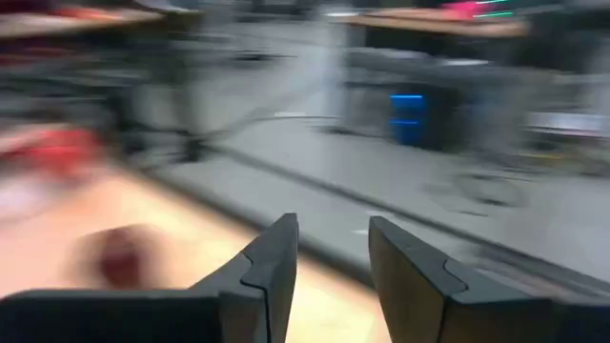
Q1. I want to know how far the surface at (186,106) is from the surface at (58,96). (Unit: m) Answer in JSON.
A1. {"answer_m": 0.73}

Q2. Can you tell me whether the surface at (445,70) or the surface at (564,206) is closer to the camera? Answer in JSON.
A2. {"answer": "surface at (564,206)"}

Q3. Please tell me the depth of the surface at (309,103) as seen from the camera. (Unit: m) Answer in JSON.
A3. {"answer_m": 3.11}

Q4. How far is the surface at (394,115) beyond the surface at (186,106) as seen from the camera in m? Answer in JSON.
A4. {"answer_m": 0.65}

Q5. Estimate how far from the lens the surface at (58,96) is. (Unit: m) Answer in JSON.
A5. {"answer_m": 1.87}

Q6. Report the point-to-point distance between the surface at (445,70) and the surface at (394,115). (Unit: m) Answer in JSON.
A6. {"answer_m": 0.69}

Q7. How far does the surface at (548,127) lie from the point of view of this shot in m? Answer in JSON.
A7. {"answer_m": 2.27}

